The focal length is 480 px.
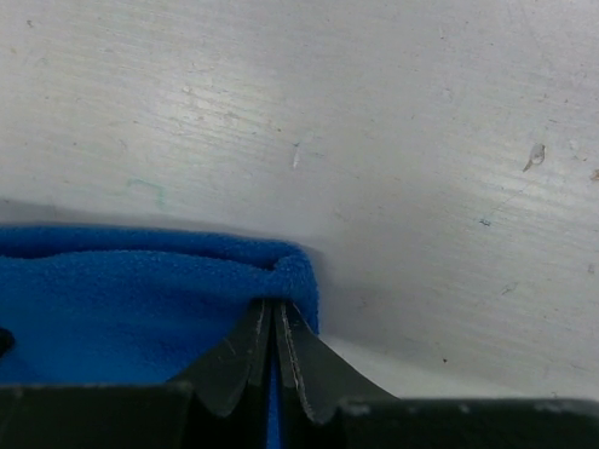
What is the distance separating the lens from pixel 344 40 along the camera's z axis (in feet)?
0.380

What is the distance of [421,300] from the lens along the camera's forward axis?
0.468ft

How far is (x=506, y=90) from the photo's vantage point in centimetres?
11.4

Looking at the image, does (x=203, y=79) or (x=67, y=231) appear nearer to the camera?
(x=203, y=79)

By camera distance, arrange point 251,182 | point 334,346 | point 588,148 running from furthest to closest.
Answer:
1. point 334,346
2. point 251,182
3. point 588,148

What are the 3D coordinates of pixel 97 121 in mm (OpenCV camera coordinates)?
(-59, -30, 137)

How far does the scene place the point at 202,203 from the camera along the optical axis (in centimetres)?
14.2

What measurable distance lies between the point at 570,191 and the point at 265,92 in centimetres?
8.0

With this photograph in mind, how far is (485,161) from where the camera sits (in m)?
0.122

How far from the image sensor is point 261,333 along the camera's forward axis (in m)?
0.109

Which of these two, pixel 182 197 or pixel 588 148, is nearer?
pixel 588 148

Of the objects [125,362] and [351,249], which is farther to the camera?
[125,362]

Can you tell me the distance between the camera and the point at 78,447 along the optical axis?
0.099 ft

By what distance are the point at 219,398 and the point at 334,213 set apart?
0.074 metres

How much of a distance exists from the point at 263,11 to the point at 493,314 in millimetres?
104

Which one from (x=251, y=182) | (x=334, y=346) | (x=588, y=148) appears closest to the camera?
(x=588, y=148)

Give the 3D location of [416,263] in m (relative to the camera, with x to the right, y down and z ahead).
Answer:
(0.033, 0.011, 0.138)

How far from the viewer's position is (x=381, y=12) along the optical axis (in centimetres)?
11.2

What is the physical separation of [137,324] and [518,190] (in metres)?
0.119

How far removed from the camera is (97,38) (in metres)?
0.126

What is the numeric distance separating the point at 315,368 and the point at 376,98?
0.222ft

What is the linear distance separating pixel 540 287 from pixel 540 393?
0.040 m

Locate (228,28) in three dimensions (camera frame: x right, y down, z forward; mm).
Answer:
(-18, -48, 119)
